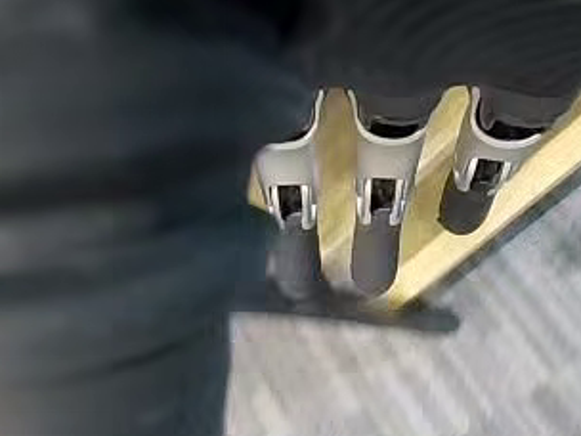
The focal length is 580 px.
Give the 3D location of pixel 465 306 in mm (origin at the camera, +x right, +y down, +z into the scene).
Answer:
(191, 97, 616)

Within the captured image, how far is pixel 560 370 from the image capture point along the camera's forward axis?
54.8 centimetres

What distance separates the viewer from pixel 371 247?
0.570 feet

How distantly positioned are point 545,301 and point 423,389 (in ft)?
0.542

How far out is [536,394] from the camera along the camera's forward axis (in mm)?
556

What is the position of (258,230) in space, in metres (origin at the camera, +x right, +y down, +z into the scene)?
(-0.003, 0.001, 0.061)

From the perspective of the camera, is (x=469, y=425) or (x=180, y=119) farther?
(x=469, y=425)

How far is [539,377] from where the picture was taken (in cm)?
55.7

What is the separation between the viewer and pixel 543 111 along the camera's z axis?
0.113 m

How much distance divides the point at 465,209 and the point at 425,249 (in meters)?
0.385

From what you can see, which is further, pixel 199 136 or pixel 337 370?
pixel 337 370

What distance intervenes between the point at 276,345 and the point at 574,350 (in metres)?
0.368

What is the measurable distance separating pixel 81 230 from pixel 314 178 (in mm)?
101

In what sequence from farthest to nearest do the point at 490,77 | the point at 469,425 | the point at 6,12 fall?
the point at 469,425 > the point at 490,77 > the point at 6,12

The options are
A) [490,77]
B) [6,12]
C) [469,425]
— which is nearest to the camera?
[6,12]

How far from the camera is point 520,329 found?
1.895ft

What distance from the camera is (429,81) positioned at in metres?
0.083

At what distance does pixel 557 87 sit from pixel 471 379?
22.22 inches

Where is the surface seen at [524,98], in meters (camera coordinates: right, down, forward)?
(0.042, -0.021, 0.105)

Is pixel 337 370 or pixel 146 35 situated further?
pixel 337 370

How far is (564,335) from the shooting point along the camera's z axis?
21.74 inches

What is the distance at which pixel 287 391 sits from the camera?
729mm
